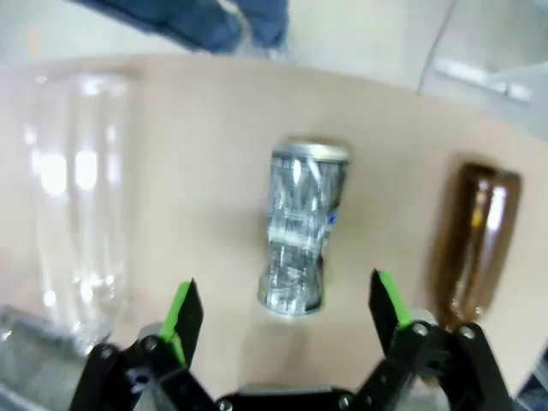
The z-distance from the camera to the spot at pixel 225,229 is 24.4cm.
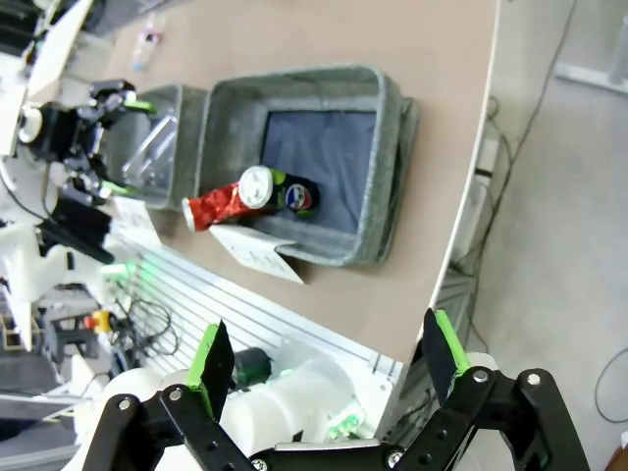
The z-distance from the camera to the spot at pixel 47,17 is 261.5cm.
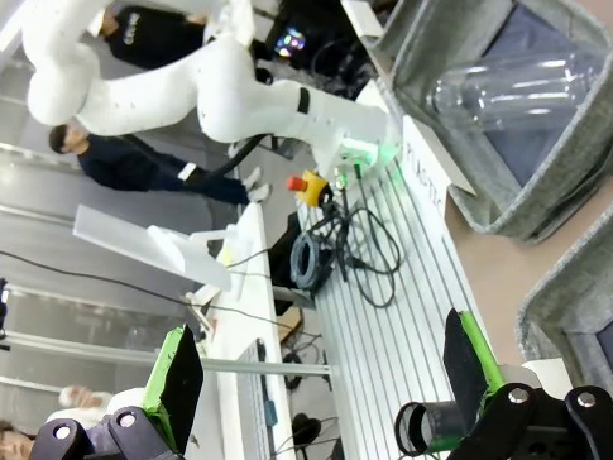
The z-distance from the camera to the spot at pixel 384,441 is 77.9cm.
